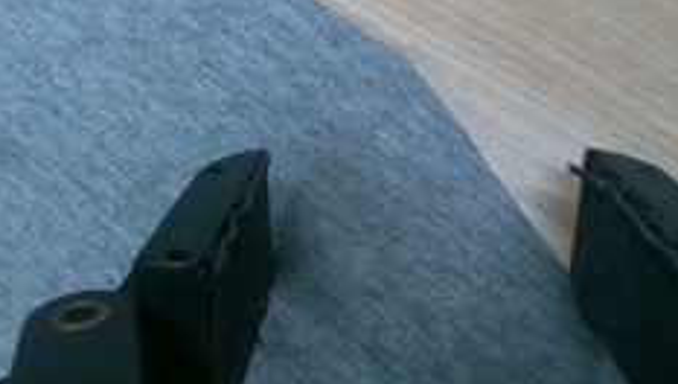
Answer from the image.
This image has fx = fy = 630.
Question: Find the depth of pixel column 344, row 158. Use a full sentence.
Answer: The depth of pixel column 344, row 158 is 11.0 cm.

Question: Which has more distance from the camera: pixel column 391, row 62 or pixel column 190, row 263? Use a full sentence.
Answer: Between pixel column 391, row 62 and pixel column 190, row 263, the one that lies farther from the camera is pixel column 391, row 62.

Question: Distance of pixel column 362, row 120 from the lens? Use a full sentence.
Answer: The photo places pixel column 362, row 120 at a depth of 11.0 cm.

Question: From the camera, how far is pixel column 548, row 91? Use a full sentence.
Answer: Pixel column 548, row 91 has a depth from the camera of 11.3 cm.

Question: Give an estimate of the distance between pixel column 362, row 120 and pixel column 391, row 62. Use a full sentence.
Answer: Taking depth into account, pixel column 362, row 120 and pixel column 391, row 62 are 1.2 cm apart.

